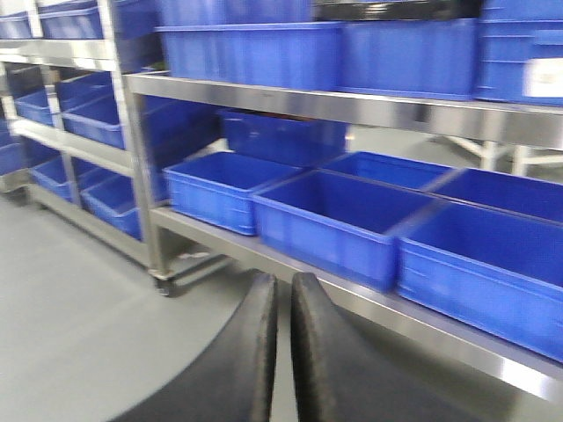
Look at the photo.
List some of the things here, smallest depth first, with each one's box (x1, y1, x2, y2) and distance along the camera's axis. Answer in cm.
- blue plastic bin: [476, 20, 563, 106], 85.0 cm
- blue plastic bin: [398, 204, 563, 361], 90.9 cm
- blue plastic bin: [340, 18, 478, 100], 99.3 cm
- blue plastic bin: [157, 22, 342, 91], 106.6 cm
- blue plastic bin: [254, 171, 433, 291], 112.7 cm
- blue plastic bin: [431, 169, 563, 223], 139.7 cm
- blue plastic bin: [165, 152, 297, 236], 146.1 cm
- blue plastic bin: [220, 110, 347, 167], 163.4 cm
- blue plastic bin: [39, 0, 158, 40], 166.3 cm
- blue plastic bin: [323, 152, 452, 190], 167.0 cm
- blue plastic bin: [62, 96, 219, 149], 205.6 cm
- blue plastic bin: [56, 72, 113, 112], 215.6 cm
- blue plastic bin: [15, 89, 54, 126], 220.2 cm
- blue plastic bin: [82, 176, 142, 240], 225.4 cm

